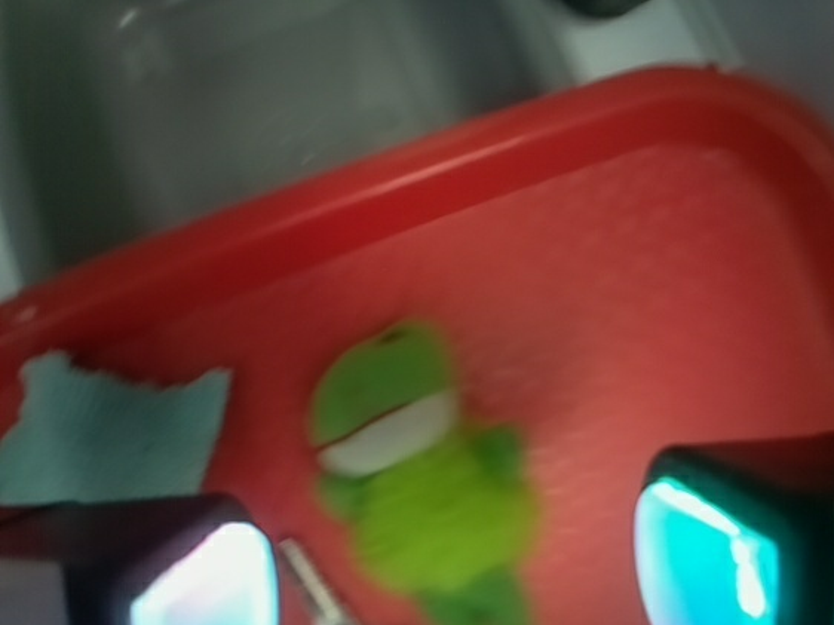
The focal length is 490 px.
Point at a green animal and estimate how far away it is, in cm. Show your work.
Position in the image: (434, 493)
Opposite edges: (333, 364), (529, 612)
Size in pixels = sqrt((529 - 333)^2 + (612 - 364)^2) = 316 px
Physical size ≈ 8.9 cm
Distance = focal length * physical size / size in pixels = 490 * 8.9 / 316 = 13.8 cm
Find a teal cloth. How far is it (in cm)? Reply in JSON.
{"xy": [97, 437], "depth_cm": 12.7}
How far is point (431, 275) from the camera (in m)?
0.140
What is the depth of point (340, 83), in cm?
14.7
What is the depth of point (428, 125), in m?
0.148
